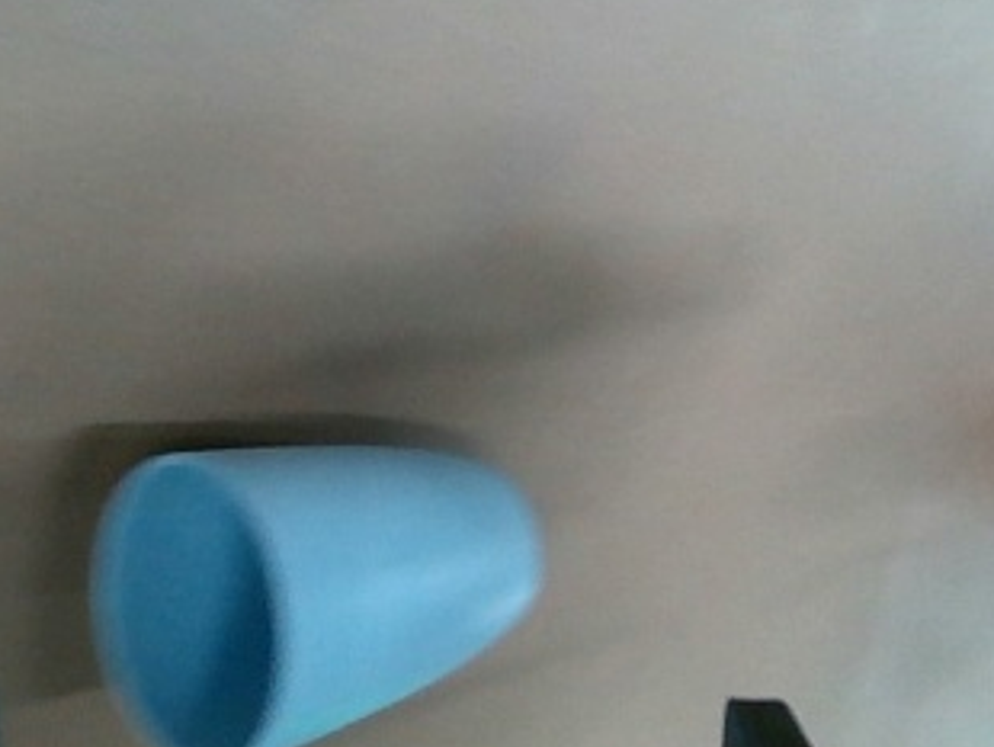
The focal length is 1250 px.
> What's the camera depth reading for the cup at x=283, y=591, in centimeters?
about 27.2 cm
> Check the length of the cup at x=283, y=591. I need it in centimeters.
about 11.8 cm
> How far should the jaws open to grab the cup at x=283, y=591, in centimeters?
about 6.9 cm
